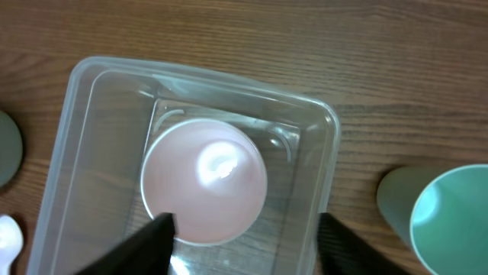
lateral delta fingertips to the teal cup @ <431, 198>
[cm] For the teal cup @ <431, 198>: 17.3 centimeters to the right.
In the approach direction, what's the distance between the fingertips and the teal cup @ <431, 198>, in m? 0.110 meters forward.
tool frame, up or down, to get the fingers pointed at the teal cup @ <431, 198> In the end effector's frame, the vertical direction toward the teal cup @ <431, 198> is down.
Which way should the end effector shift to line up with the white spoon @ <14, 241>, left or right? That's left.
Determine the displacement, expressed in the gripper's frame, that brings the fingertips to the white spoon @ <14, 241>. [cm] The fingertips will meet the white spoon @ <14, 241> after a gripper-frame move of 25.7 centimeters to the left, 15.1 centimeters down and 12.9 centimeters forward.
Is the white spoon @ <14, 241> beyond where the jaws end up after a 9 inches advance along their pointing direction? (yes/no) No.
